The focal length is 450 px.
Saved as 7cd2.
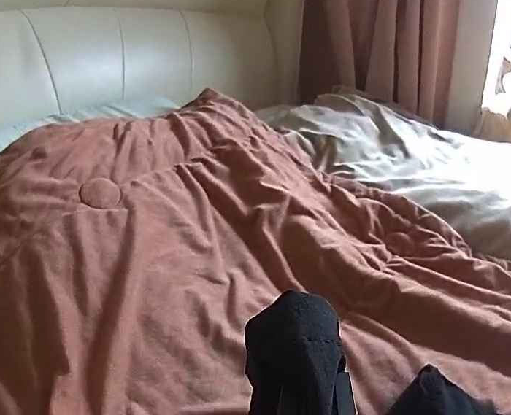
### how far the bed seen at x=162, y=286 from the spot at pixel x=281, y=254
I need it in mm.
about 172 millimetres

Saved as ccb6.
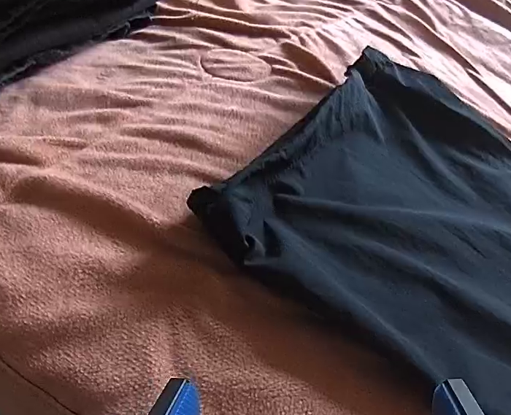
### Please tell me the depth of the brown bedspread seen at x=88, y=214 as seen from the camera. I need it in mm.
about 197 millimetres

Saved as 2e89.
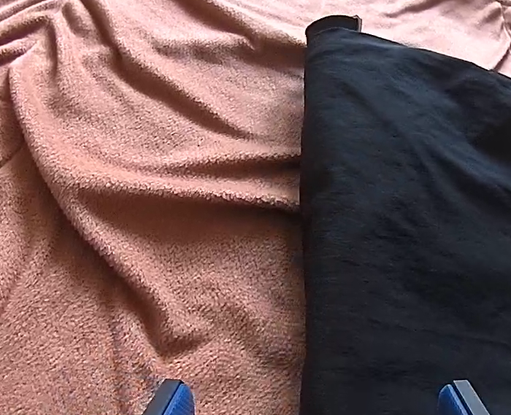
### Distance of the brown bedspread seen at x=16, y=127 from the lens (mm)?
about 184 millimetres

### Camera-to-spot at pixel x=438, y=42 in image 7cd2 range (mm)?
about 1242 millimetres

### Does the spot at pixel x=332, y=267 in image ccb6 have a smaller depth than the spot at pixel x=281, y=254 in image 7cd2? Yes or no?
yes

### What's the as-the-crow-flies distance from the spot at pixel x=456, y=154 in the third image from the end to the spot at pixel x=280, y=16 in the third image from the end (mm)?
about 759 millimetres

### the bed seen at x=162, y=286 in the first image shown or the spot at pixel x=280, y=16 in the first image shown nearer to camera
the bed seen at x=162, y=286 in the first image shown

